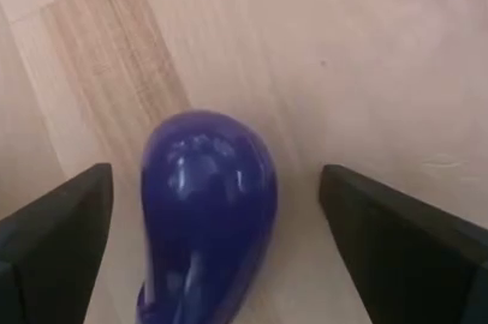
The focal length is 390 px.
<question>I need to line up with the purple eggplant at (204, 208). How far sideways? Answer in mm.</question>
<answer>From here, 7 millimeters to the left.</answer>
